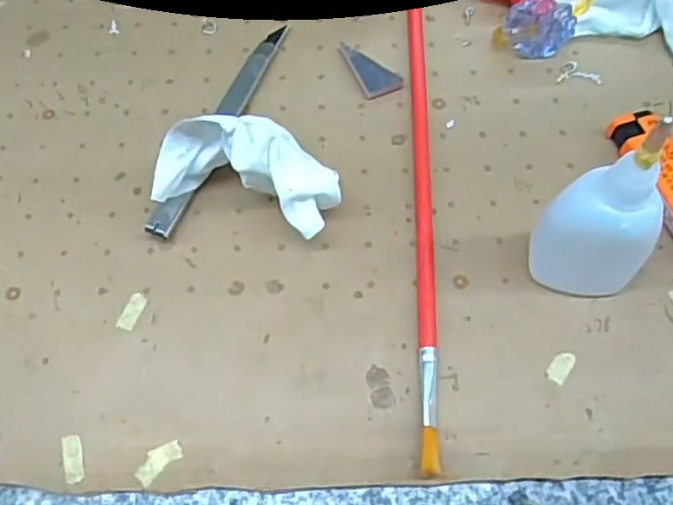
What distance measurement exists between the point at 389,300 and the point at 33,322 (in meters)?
0.156

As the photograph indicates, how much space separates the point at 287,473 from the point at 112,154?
0.581 feet

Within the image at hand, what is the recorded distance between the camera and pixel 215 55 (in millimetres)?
354

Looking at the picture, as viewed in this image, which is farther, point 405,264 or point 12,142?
point 12,142

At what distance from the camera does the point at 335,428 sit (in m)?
0.267

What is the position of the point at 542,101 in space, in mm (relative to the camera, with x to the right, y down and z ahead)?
(106, -78, 343)

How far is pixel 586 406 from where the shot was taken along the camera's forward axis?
27.1 cm

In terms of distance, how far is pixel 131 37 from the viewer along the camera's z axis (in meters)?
0.360

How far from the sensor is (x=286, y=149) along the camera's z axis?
11.11 inches

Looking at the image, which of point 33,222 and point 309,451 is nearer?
point 309,451

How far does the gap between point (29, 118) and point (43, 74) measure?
0.030 m

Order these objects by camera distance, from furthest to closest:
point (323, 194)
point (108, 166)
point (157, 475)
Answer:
point (108, 166)
point (323, 194)
point (157, 475)

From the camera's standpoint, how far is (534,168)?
32.1 centimetres

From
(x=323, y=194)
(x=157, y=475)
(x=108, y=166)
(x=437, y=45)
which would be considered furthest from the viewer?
(x=437, y=45)

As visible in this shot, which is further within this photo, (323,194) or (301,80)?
(301,80)

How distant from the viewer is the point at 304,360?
27.8 centimetres

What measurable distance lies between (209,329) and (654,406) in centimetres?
18.8

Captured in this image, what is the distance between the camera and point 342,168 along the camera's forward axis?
32.4cm

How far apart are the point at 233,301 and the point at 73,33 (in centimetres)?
18.9

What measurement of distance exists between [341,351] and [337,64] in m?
0.158

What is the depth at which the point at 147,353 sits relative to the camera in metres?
0.281

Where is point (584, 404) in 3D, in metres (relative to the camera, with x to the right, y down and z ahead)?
(0.101, 0.062, 0.272)

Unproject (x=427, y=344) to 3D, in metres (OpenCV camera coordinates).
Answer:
(0.038, 0.038, 0.276)
